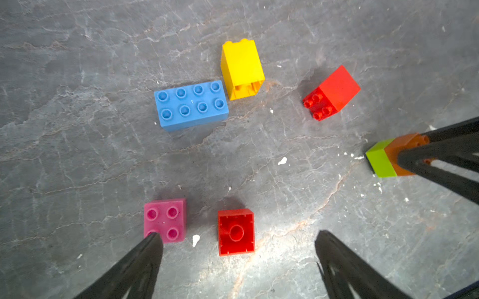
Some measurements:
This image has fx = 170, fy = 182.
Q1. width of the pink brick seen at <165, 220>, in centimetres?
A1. 3.4 centimetres.

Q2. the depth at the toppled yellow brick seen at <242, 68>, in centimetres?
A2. 15.7 centimetres.

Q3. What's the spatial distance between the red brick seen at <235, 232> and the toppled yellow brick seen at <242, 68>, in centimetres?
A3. 14.0 centimetres.

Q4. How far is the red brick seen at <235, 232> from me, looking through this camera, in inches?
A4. 5.9 inches.

